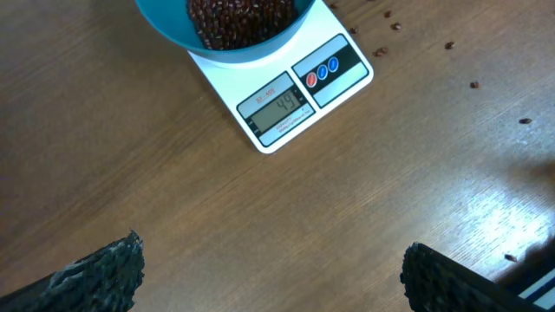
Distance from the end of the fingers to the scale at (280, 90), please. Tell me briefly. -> The distance from the fingertips to the scale at (280, 90) is 23.3 centimeters.
